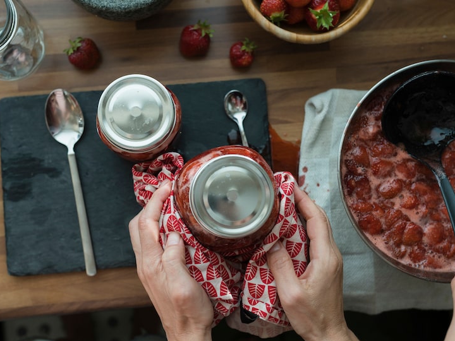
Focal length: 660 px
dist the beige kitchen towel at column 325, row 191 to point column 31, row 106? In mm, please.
332mm
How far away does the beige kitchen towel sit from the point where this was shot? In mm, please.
713mm
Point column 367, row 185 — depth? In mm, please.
678mm
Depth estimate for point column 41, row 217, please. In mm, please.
713mm
